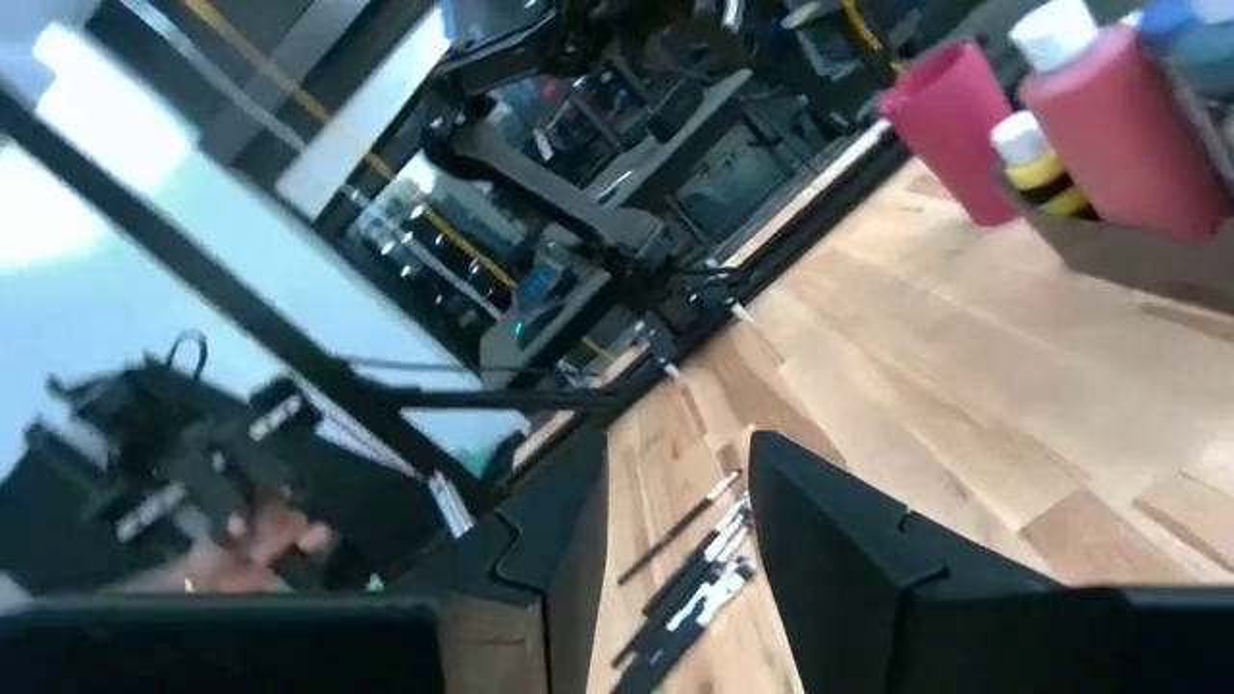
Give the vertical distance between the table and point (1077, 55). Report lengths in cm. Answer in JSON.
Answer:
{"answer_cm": 14.9}
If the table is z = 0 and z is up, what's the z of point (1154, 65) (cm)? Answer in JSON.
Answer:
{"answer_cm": 12.7}
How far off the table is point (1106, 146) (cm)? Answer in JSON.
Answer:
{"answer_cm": 10.5}
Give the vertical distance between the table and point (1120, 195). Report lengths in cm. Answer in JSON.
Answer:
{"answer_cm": 7.5}
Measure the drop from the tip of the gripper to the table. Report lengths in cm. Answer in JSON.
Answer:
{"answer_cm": 23.2}
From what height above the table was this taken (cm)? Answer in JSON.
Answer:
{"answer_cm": 28.4}
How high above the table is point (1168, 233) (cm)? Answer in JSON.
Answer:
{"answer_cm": 5.1}
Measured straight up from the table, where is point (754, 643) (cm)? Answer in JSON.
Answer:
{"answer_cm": 0.0}
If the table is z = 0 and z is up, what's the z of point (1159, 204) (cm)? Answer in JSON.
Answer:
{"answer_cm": 6.5}
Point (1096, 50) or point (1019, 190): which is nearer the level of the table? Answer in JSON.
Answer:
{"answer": "point (1019, 190)"}
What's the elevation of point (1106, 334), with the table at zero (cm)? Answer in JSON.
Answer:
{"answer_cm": 0.0}
